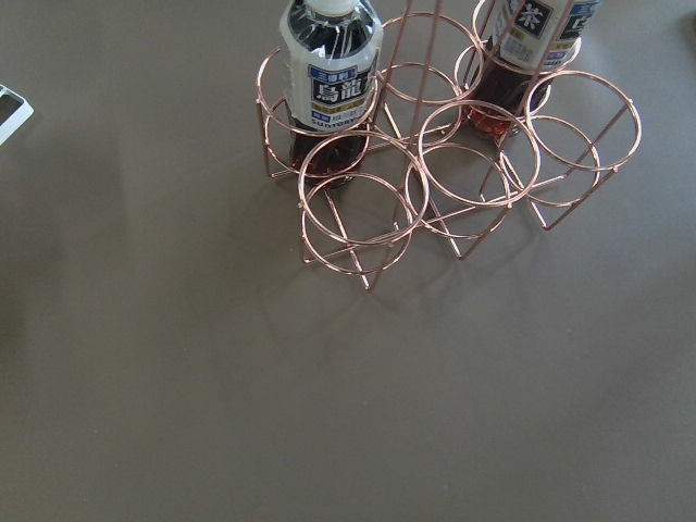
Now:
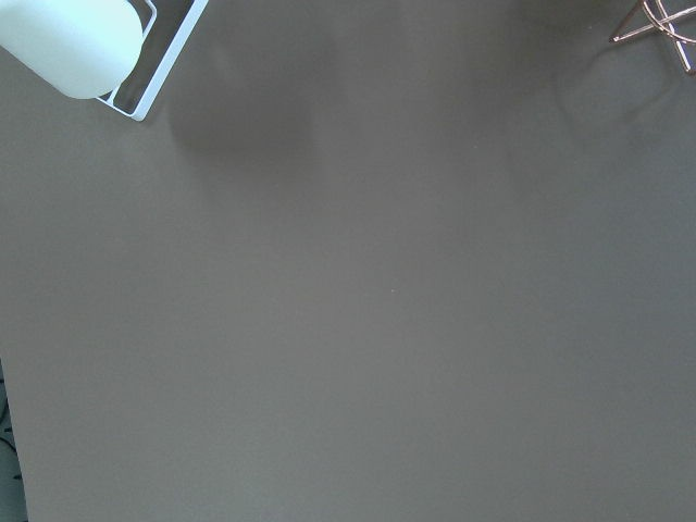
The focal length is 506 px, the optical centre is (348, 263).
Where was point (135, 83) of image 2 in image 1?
out of view
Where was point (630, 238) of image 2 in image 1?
[323, 438]
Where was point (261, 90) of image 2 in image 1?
out of view
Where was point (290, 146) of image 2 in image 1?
[0, 344]
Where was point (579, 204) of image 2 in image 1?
[278, 405]
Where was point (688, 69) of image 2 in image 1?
[367, 286]
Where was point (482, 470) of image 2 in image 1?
out of view
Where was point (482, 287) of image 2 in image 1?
[180, 493]
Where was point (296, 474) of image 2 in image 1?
out of view
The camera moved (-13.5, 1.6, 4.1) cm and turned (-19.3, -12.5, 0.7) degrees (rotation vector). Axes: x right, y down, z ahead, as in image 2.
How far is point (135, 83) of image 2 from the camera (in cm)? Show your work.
In image 1: out of view, so can't triangulate
Estimated depth ≈ 41.8 cm
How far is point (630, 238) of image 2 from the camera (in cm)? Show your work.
In image 1: (323, 438)
Lens distortion: small
Corrected for the turn = (323, 438) rotated by (19.3, 12.5, -0.7) degrees = (435, 261)
Parallax in x = 435 − 630 = -195 px
Pixels from centre = 435 − 348 = 87 px
Depth = (focal length × move right − pixels from centre × move ahead) / parallax = (506 × (-13.5) − 87 × 4.1) / (-195) = (-6831 − 356.7) / (-195) = -7187.7 / (-195) = 36.9 cm
